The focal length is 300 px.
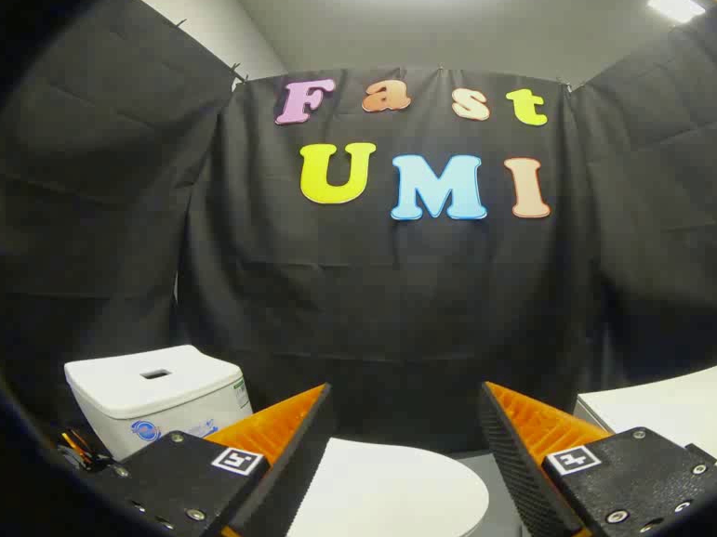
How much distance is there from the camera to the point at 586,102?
38.98 inches

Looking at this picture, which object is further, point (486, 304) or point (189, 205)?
point (189, 205)

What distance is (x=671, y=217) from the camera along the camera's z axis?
57.7 cm

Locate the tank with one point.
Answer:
(156, 397)

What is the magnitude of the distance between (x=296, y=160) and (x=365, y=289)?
70.8cm

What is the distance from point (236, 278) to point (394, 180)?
30.19 inches

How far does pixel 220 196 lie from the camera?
119.4 centimetres

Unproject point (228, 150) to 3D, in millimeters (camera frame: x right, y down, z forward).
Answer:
(-636, -611, 1241)

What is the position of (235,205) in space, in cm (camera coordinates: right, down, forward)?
(-52.1, -28.9, 117.8)

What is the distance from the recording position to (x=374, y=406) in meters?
1.022

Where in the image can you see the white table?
[696, 406]

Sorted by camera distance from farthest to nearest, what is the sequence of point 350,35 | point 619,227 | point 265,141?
point 350,35 > point 265,141 > point 619,227

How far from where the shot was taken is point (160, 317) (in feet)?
3.098

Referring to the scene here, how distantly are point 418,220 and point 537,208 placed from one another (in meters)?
0.501

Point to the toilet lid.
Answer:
[384,499]

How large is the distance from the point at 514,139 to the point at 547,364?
3.746ft

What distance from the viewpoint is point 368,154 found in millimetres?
1206

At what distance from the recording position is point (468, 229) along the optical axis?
1085 mm

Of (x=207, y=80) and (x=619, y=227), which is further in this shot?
(x=207, y=80)

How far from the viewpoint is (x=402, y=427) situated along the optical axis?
3.297 feet
